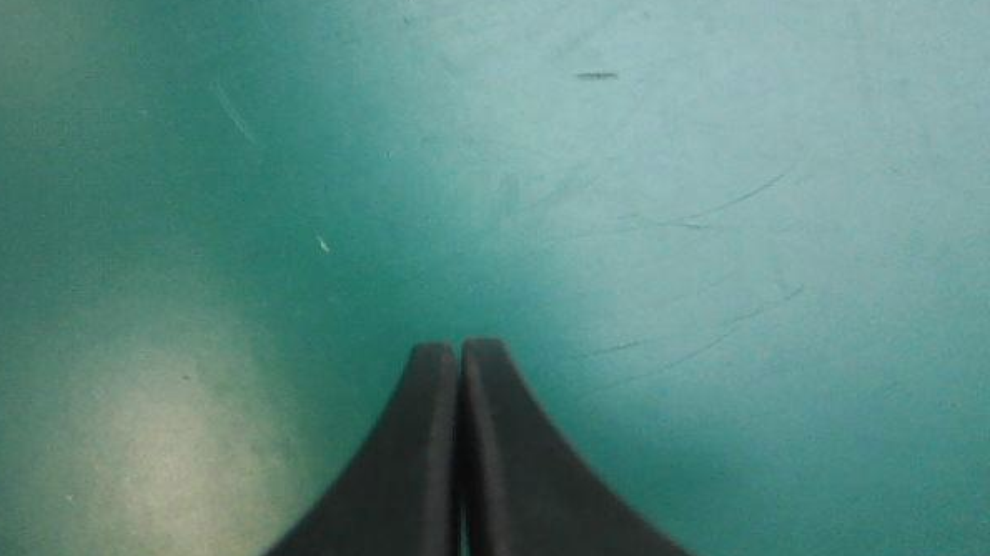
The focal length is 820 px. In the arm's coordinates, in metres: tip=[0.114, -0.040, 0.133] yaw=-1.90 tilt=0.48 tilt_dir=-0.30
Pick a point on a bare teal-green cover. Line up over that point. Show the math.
Bare teal-green cover: at (674, 29)
Going straight down, the gripper lands at: (463, 363)
Offset right in the image ≈ 0.051 m
Offset up in the image ≈ 0.074 m
Image right, in the arm's axes = (cos(yaw), sin(yaw)) = (cos(-1.90), sin(-1.90)) = (-0.323, -0.946)
Image up, in the arm's axes = (-sin(yaw), cos(yaw)) = (0.946, -0.323)
Move = offset right * image right + offset up * image up = 0.051 * (-0.323, -0.946) + 0.074 * (0.946, -0.323) = (0.054, -0.072) m
Goal = tip + move = (0.114, -0.040) + (0.054, -0.072) = (0.168, -0.112) m
Length of the move = sqrt(0.054^2 + (-0.072)^2) = 0.090 m
Lined up to begin with (within 0.02 m)? 0.090 >= 0.02, so no
